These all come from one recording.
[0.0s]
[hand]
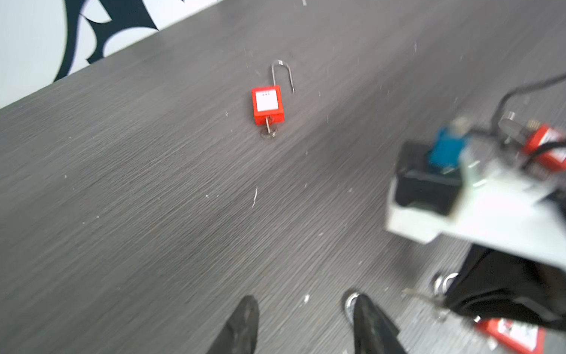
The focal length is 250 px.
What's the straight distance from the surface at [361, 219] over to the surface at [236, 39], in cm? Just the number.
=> 33.7
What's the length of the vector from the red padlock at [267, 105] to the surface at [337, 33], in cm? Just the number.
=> 19.6
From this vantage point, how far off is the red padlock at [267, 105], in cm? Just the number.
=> 32.9
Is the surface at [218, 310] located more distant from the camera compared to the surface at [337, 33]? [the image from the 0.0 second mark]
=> nope
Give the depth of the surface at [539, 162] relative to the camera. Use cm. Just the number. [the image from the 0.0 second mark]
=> 28.8
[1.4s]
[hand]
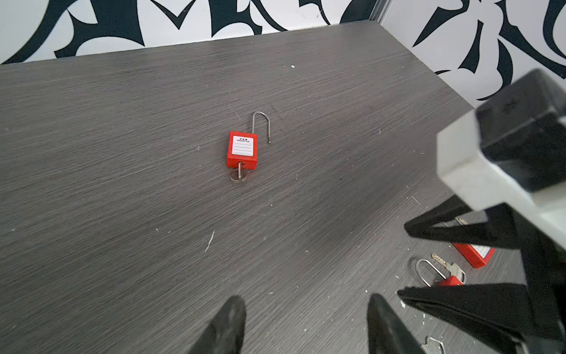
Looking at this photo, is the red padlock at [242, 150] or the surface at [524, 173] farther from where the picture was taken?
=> red padlock at [242, 150]
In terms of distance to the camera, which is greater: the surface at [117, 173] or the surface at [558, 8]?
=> surface at [558, 8]
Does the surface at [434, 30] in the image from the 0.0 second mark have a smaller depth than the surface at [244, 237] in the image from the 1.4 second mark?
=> nope
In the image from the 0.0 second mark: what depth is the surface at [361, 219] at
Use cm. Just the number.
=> 28.2
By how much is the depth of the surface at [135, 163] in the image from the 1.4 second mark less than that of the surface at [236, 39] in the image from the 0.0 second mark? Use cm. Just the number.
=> 9.4
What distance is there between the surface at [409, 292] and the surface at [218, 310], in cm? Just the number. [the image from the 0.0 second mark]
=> 19.2
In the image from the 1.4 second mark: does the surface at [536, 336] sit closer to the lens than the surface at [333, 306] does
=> yep
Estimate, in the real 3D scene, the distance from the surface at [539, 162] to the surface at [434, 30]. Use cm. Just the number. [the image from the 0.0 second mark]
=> 25.5
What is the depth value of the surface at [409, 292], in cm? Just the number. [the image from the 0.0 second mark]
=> 24.8
